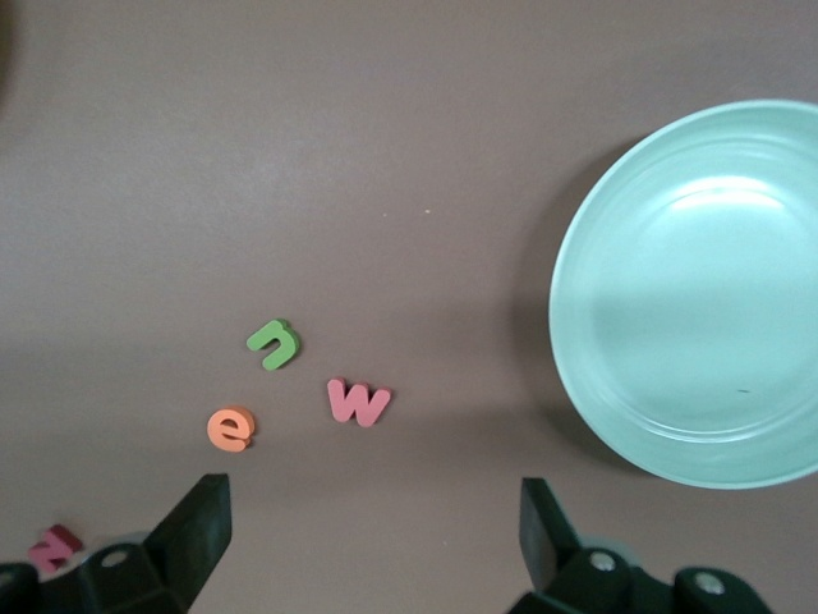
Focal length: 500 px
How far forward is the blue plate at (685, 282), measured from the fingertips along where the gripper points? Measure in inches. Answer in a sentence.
The axial distance from the jaws to the blue plate at (685, 282) is 4.4 inches.

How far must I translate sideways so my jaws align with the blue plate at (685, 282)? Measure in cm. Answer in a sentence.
Relative to the jaws, the side-to-side position of the blue plate at (685, 282) is 16.2 centimeters to the right.

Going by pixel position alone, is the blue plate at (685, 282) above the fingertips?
Yes.

